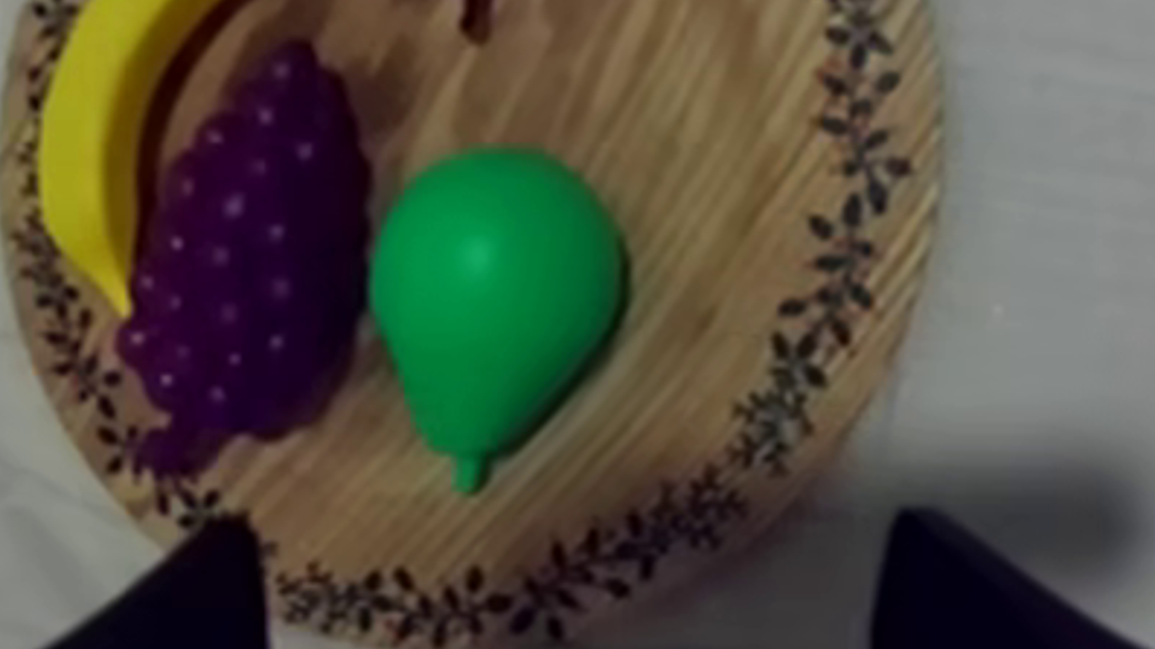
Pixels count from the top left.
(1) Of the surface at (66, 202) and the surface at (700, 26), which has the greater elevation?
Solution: The surface at (66, 202) is higher.
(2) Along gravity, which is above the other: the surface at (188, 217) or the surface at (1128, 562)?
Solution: It's the surface at (188, 217).
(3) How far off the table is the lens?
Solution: The camera is at 0.329 m.
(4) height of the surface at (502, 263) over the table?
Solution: It's 0.056 m up.
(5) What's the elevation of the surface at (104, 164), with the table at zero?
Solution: Its height is 0.032 m.
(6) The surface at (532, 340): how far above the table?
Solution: It's 0.047 m up.
